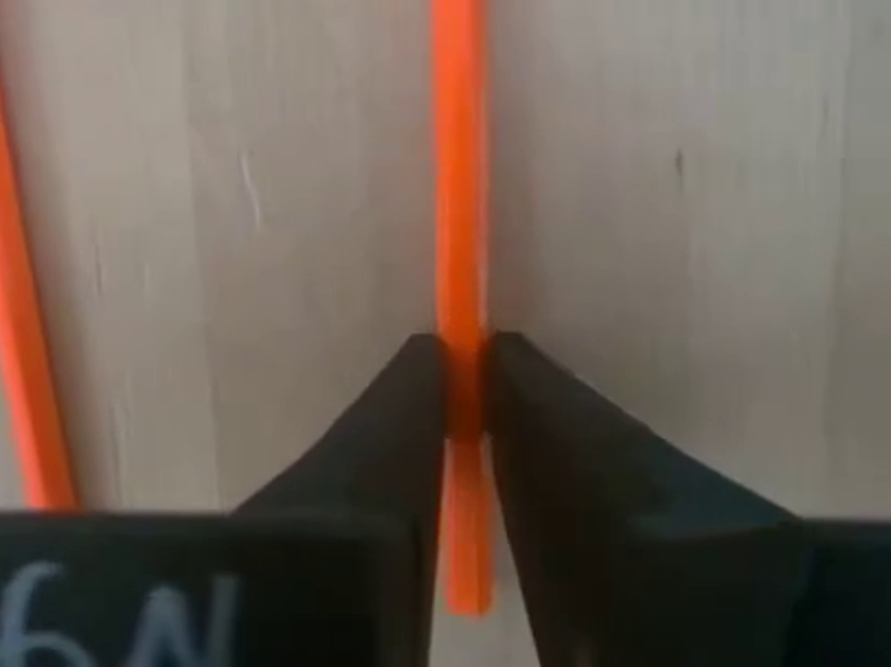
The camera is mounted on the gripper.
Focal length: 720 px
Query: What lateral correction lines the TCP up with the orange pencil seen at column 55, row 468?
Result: left 2.3 inches
